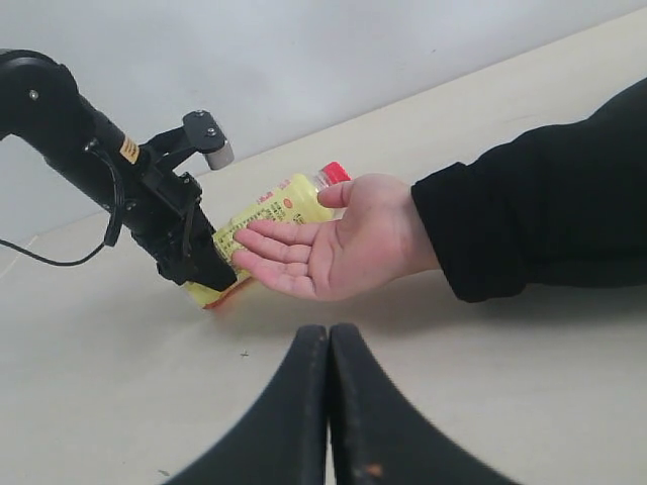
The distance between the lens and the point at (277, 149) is 29.9 in.
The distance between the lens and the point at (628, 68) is 18.9 in.
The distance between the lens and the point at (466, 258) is 11.7 in.
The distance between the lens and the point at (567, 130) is 11.1 in.
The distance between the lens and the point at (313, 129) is 29.2 in.
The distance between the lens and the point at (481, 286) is 11.9 in.
